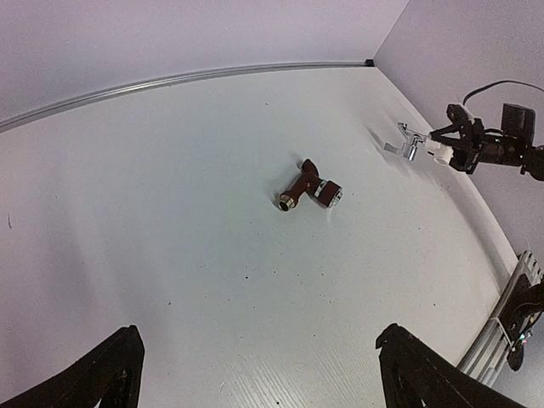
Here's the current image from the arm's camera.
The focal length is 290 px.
Note to self: check how much farther the spot at (x=484, y=327) is from the camera than the spot at (x=27, y=239).
Answer: 12.2 cm
Which is at less depth: the spot at (x=231, y=297) or the spot at (x=212, y=36)?
Answer: the spot at (x=231, y=297)
How far back from the lens is the spot at (x=28, y=279)?
Answer: 27.3 cm
Is it the spot at (x=82, y=189) or the spot at (x=155, y=388) that's closer to the camera?
Answer: the spot at (x=155, y=388)
